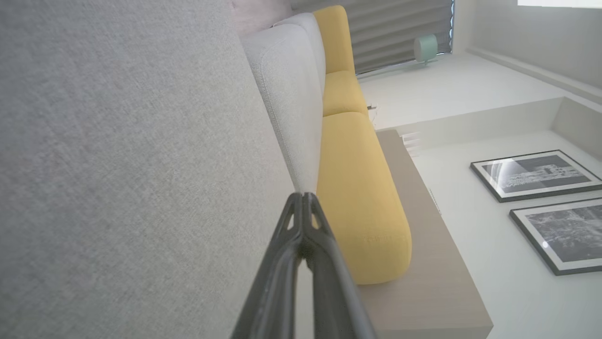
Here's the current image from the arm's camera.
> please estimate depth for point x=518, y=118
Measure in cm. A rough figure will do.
About 180 cm
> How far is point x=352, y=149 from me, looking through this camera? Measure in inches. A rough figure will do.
About 48 in
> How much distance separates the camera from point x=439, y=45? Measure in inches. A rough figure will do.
About 126 in
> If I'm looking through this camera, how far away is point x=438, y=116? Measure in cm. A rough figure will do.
About 189 cm
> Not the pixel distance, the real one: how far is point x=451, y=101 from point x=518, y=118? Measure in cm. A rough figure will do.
About 52 cm
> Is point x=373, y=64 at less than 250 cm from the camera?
No
